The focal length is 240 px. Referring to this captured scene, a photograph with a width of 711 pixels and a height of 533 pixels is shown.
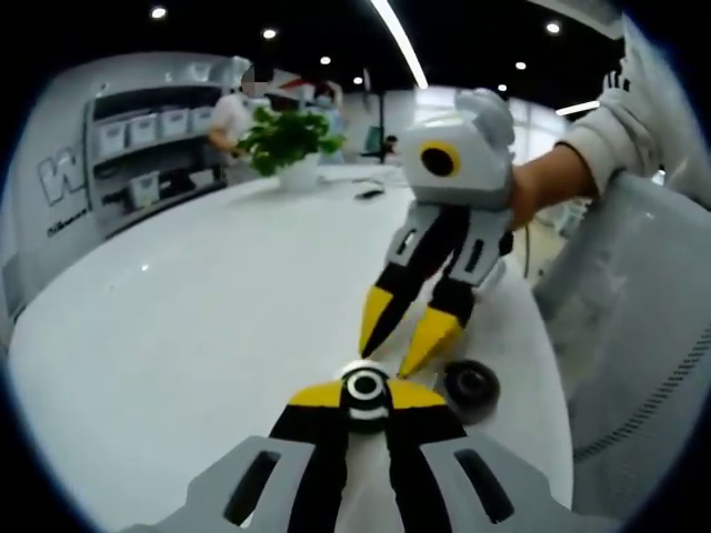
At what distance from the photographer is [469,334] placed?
0.589ft

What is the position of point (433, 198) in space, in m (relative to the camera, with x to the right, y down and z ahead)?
(0.054, -0.055, 0.164)

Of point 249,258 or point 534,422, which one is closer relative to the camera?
point 534,422

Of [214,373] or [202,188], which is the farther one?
[202,188]

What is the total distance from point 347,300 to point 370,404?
127mm

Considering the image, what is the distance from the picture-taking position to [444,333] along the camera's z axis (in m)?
0.13

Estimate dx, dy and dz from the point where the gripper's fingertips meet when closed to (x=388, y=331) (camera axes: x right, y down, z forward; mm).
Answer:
(16, -16, 50)

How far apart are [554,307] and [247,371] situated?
0.31 meters

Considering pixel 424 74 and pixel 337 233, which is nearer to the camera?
pixel 337 233

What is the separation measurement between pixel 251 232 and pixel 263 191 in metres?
0.49

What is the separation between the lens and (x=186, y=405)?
11.0cm

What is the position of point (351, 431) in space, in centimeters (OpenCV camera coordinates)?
(-0.5, 9.0, 11.1)

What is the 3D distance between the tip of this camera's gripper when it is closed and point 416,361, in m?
0.04

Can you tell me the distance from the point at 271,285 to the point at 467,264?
0.20m

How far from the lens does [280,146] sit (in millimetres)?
618

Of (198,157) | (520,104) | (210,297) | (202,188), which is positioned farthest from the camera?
(520,104)

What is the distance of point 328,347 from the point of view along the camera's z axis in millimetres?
173

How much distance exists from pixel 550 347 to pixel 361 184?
78.2 centimetres

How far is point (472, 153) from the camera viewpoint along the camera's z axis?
4.24 inches

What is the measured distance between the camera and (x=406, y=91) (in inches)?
158.11

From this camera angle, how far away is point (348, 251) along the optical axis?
32.0cm

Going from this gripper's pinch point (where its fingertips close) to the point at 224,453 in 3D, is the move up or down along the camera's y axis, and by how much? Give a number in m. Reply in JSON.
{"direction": "down", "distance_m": 0.047}

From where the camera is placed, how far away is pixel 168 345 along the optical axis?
0.509 ft

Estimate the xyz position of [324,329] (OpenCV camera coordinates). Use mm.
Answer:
(-30, 47, 190)

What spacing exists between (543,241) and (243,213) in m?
3.16

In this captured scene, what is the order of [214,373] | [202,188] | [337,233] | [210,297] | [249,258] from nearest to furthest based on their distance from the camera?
[214,373] → [210,297] → [249,258] → [337,233] → [202,188]

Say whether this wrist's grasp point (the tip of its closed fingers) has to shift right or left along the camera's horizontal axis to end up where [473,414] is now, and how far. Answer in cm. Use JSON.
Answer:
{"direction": "right", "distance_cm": 5.8}
